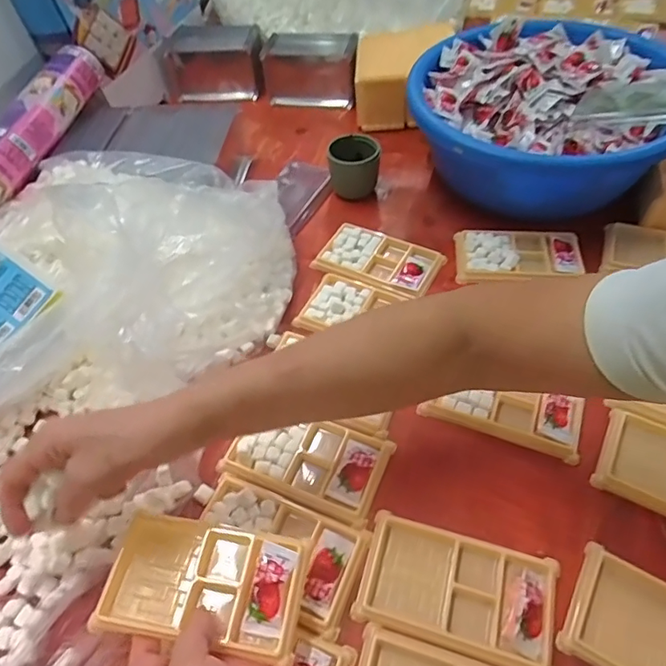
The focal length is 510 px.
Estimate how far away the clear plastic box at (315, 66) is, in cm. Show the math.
Endpoints: (262, 67), (355, 67)
Physical size ≈ 14.8 cm
Size in pixels = 355 - 262 = 93 px
Depth = focal length * physical size / size in pixels = 510 * 14.8 / 93 = 81.2 cm
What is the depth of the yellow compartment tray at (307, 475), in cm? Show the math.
Endpoints: (233, 441), (373, 499)
Physical size ≈ 13.3 cm
Size in pixels = sqrt((373 - 233)^2 + (499 - 441)^2) = 152 px
Depth = focal length * physical size / size in pixels = 510 * 13.3 / 152 = 44.6 cm
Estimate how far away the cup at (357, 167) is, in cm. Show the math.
Endpoints: (354, 134), (354, 200)
Physical size ≈ 8.6 cm
Size in pixels = 200 - 134 = 66 px
Depth = focal length * physical size / size in pixels = 510 * 8.6 / 66 = 66.5 cm
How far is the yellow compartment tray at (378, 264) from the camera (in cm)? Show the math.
Endpoints: (325, 244), (435, 277)
Physical size ≈ 13.2 cm
Size in pixels = sqrt((435 - 325)^2 + (277 - 244)^2) = 115 px
Depth = focal length * physical size / size in pixels = 510 * 13.2 / 115 = 58.5 cm
